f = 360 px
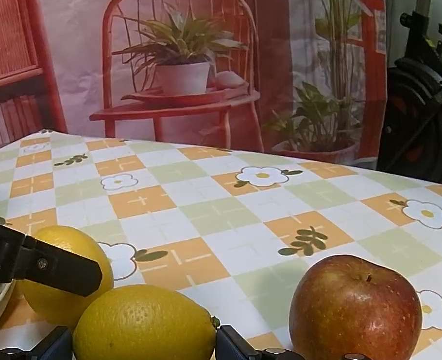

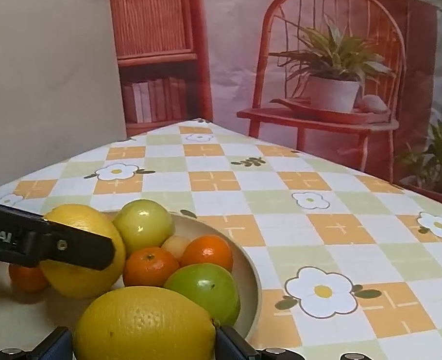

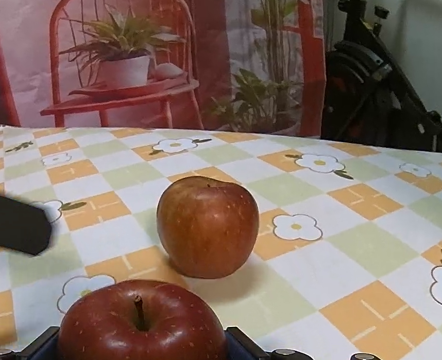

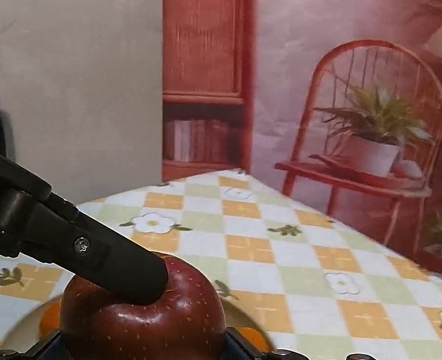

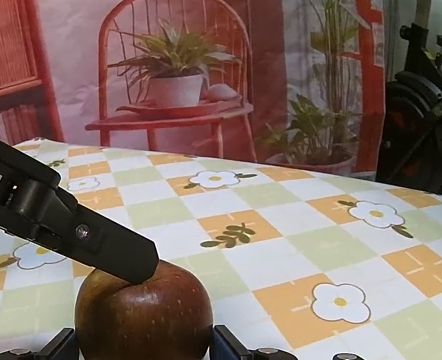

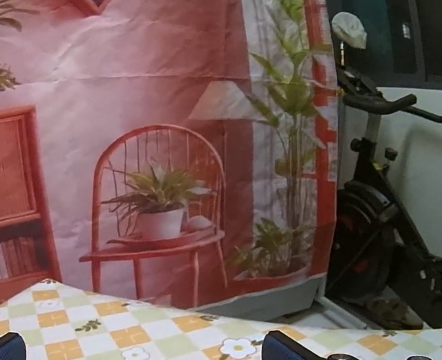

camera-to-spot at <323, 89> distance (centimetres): 129.2
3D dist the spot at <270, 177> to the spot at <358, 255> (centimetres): 51.4
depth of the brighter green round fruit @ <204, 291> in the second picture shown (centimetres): 18.7
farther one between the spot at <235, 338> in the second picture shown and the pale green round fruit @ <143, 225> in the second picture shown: pale green round fruit @ <143, 225> in the second picture shown
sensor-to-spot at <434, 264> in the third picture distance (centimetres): 23.4
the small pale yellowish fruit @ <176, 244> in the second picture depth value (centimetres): 25.4
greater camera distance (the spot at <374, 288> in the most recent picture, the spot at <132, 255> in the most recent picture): spot at <374, 288> in the most recent picture
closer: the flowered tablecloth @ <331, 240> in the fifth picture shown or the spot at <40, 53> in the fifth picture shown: flowered tablecloth @ <331, 240> in the fifth picture shown
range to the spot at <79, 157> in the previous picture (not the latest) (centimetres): 52.3
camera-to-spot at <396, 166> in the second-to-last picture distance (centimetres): 123.8
